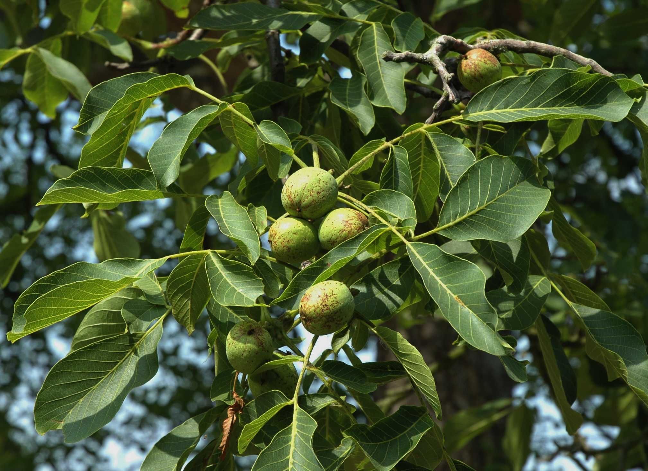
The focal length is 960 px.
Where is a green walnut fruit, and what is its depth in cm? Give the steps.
Position in the image: (309, 193)
Edges: (281, 203), (337, 184)
Size in the image = sqrt((337 - 281)^2 + (203 - 184)^2) = 59 px
Physical size ≈ 4.7 cm
Depth = focal length * physical size / size in the image = 960 * 4.7 / 59 = 76.5 cm
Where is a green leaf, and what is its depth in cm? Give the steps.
Position in the image: (550, 97)
Edges: (468, 102), (632, 98)
Size in the image = sqrt((632 - 468)^2 + (102 - 98)^2) = 164 px
Physical size ≈ 13.2 cm
Depth = focal length * physical size / size in the image = 960 * 13.2 / 164 = 77.3 cm
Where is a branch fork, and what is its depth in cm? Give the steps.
Position in the image: (464, 48)
Edges: (384, 59), (608, 71)
Size in the image = sqrt((608 - 384)^2 + (71 - 59)^2) = 224 px
Physical size ≈ 20.3 cm
Depth = focal length * physical size / size in the image = 960 * 20.3 / 224 = 87.0 cm
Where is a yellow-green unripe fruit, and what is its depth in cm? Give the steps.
Position in the image: (326, 307)
Edges: (304, 327), (348, 288)
Size in the image = sqrt((348 - 304)^2 + (327 - 288)^2) = 59 px
Physical size ≈ 4.4 cm
Depth = focal length * physical size / size in the image = 960 * 4.4 / 59 = 71.6 cm
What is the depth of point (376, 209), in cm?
77.5
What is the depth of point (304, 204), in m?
0.77
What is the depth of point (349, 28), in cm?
96.2
